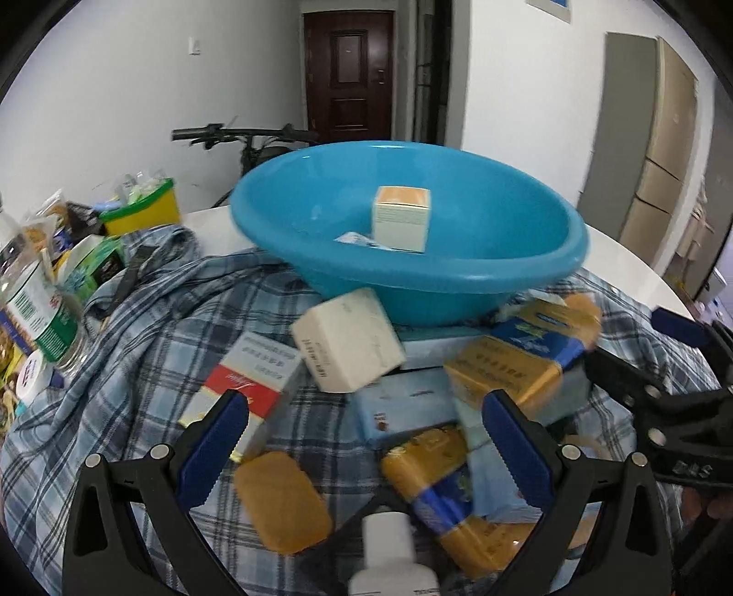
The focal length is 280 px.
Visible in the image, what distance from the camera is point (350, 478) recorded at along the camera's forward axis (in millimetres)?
147

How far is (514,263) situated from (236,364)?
18.7cm

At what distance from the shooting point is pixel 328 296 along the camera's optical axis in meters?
0.23

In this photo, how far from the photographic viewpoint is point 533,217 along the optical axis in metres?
0.27

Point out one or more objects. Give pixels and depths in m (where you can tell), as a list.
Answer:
- yellow tub (139,210): 0.292 m
- blue basin (481,284): 0.128 m
- orange soap case (281,500): 0.123 m
- white box (347,339): 0.153 m
- white bottle (389,560)
- water bottle (33,311)

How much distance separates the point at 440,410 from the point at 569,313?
0.10 m

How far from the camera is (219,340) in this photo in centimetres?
21.3

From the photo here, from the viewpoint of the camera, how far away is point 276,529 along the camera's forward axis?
11.1 centimetres

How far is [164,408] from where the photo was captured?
0.17 m

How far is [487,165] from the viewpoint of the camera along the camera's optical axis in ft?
1.06

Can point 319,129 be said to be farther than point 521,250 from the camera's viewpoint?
Yes

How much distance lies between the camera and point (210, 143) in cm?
61.0

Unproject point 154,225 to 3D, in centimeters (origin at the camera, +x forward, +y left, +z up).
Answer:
(32.3, 31.9, 12.6)

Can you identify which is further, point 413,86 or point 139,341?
point 413,86

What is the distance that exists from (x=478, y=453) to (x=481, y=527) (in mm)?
40

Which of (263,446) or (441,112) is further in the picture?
(441,112)

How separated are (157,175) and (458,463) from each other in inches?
20.14

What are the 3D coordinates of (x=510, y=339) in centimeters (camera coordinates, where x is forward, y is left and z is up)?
(14.2, -8.1, -1.6)
